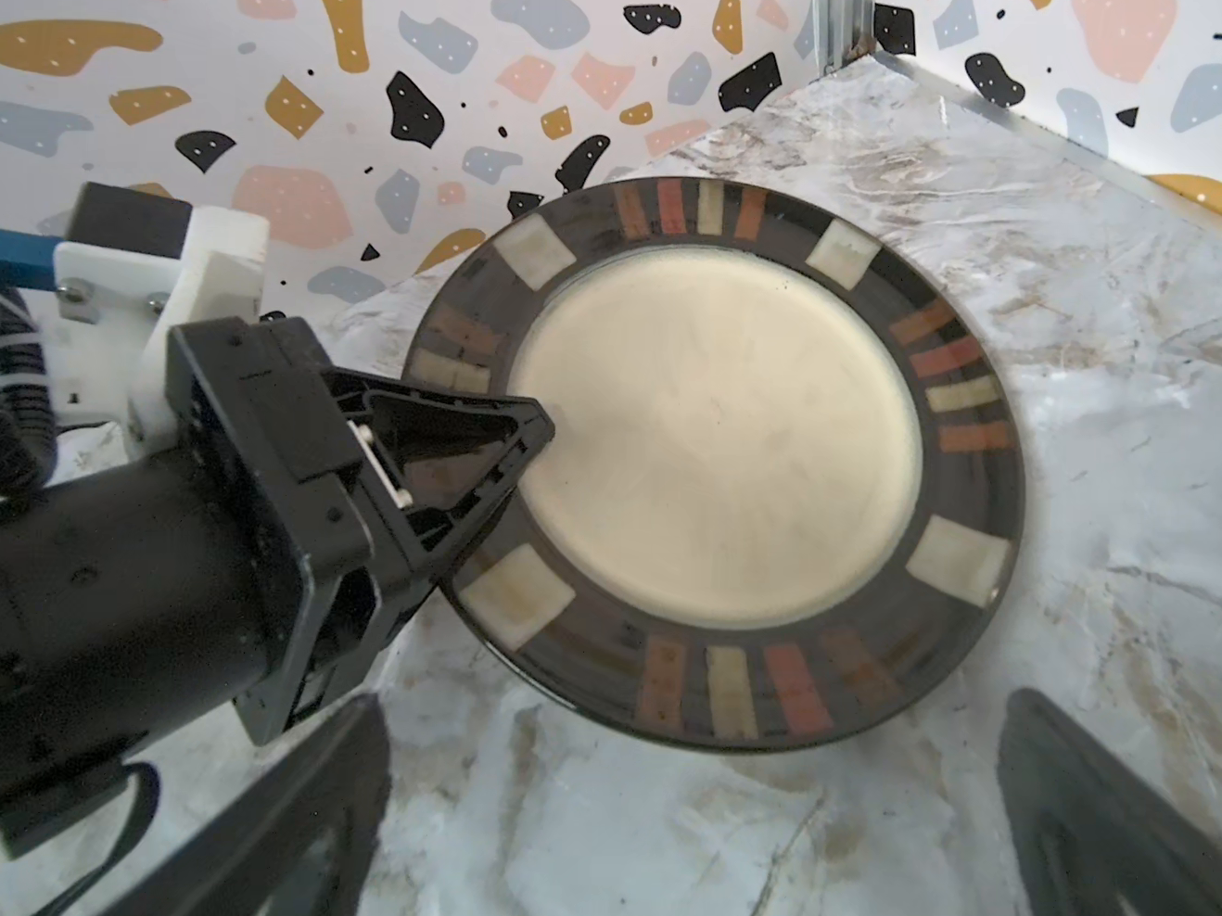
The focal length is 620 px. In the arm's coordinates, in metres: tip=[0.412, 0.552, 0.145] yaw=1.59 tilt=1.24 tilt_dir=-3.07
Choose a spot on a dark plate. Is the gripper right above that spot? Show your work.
Dark plate: pixel (781, 688)
Where the gripper would land: (749, 860)
Error right in the image ≈ 0.014 m
Error up in the image ≈ 0.035 m
Image right, in the arm's axes = (cos(yaw), sin(yaw)) = (cos(1.59), sin(1.59)) = (-0.019, 1.000)
Image up, in the arm's axes = (-sin(yaw), cos(yaw)) = (-1.000, -0.019)
Move = error right × image right + error up × image up = 0.014 × (-0.019, 1.000) + 0.035 × (-1.000, -0.019) = (-0.035, 0.013) m
Target = tip + move = (0.412, 0.552) + (-0.035, 0.013) = (0.377, 0.565) m
Length of the move = √((-0.035)² + 0.013²) = 0.037 m
Lined up (within 0.02 m)? 0.037 ≥ 0.02, so no
